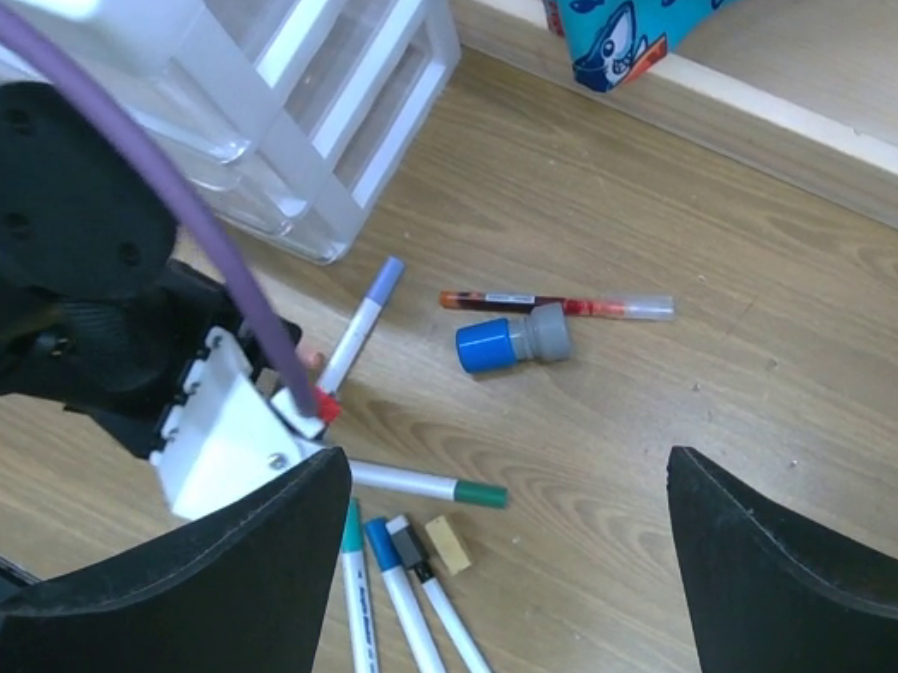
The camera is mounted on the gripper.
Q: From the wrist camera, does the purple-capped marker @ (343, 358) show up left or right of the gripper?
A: Left
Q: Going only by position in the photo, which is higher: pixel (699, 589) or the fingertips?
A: The fingertips
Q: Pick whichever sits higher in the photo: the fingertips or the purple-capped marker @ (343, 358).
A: The purple-capped marker @ (343, 358)
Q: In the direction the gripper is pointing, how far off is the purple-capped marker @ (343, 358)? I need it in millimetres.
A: About 192 millimetres
